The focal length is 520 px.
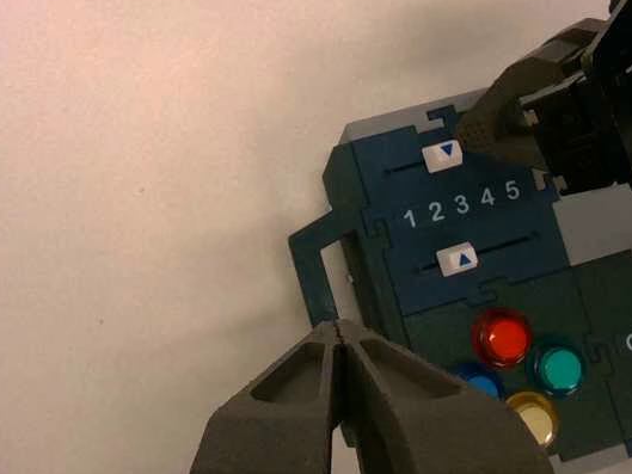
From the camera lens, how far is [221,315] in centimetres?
35.5

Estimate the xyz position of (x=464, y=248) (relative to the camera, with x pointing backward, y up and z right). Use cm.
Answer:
(-27.0, -0.6, 7.7)

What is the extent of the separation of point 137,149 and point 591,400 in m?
0.32

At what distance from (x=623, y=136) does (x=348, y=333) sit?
10.7 centimetres

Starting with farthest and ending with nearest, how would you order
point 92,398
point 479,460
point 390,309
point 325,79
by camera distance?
point 325,79, point 92,398, point 390,309, point 479,460

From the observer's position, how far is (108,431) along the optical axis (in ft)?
1.12

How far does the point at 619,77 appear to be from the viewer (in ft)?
0.53

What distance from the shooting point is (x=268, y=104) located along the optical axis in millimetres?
372

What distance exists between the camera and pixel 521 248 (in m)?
0.29

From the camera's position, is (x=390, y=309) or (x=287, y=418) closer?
(x=287, y=418)

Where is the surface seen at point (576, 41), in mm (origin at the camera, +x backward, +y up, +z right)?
(-226, 84, 112)

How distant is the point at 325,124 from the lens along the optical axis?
374mm

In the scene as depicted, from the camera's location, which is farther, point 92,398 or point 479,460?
point 92,398

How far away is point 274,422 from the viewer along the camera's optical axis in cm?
8.1

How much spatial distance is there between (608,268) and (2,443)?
39.4cm

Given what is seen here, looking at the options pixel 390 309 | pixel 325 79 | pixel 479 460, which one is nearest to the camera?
pixel 479 460

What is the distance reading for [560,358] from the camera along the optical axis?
27.5 centimetres

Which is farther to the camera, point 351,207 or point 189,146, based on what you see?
point 189,146

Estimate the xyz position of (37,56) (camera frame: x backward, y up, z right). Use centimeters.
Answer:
(-36.1, 12.8, -19.6)

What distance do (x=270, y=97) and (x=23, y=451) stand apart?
0.973 feet

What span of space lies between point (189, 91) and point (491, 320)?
253mm

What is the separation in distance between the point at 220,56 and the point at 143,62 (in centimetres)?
5.4

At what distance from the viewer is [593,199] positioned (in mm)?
294
